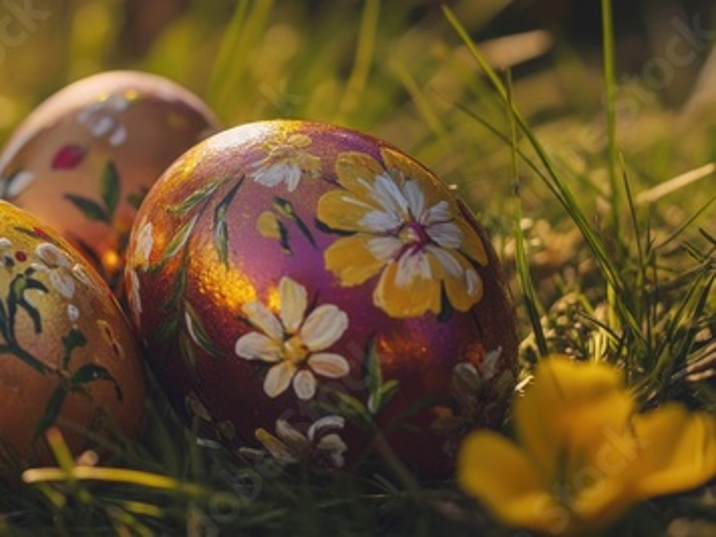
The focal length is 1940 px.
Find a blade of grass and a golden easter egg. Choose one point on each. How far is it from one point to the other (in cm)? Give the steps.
Blade of grass: pixel (606, 53), depth ~ 26.9 cm
Golden easter egg: pixel (320, 298), depth ~ 23.0 cm
Offset in the image plane ~ 5.3 cm
Depth offset = 26.9 - 23.0 = 3.9 cm
Distance = sqrt(offset in the image plane**2 + depth offset**2) = sqrt(5.3**2 + 3.9**2) = 6.6 cm
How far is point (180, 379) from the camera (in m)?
0.242
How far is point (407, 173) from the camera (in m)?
0.242
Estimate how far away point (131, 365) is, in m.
0.244
